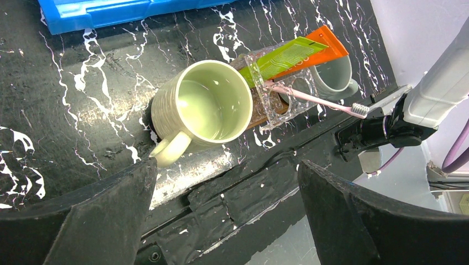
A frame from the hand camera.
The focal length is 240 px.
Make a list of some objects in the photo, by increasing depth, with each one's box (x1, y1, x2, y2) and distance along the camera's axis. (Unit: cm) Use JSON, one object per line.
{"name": "orange tube", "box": [270, 25, 348, 79], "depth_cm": 27.1}
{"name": "light green mug", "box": [150, 60, 253, 167], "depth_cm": 33.4}
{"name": "gray-green cup", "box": [309, 55, 358, 100], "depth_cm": 40.0}

